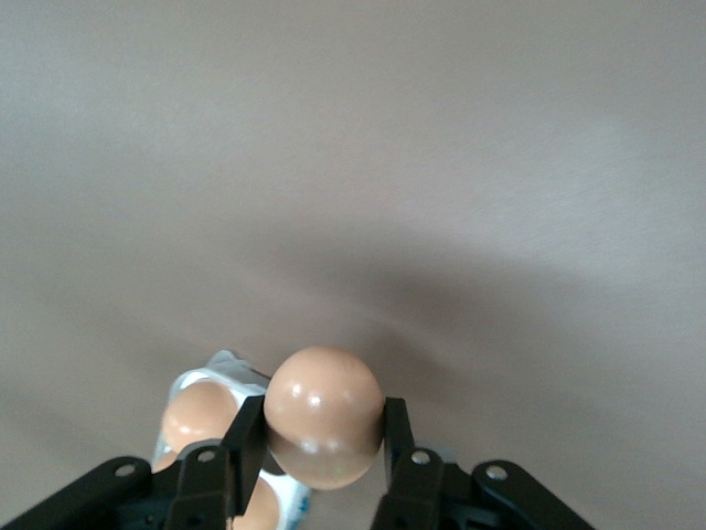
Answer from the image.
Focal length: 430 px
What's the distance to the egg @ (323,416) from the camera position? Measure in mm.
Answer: The camera is 146 millimeters from the egg @ (323,416).
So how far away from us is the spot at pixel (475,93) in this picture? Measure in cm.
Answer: Depth: 23.9 centimeters.
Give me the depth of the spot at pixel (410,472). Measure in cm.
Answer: Close to 11.0 centimeters.
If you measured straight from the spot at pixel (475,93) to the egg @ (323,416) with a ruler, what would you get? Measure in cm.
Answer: Around 19.2 centimeters.
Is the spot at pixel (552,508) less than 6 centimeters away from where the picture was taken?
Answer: no
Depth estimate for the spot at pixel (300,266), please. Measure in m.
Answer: Estimated at 0.279 meters.
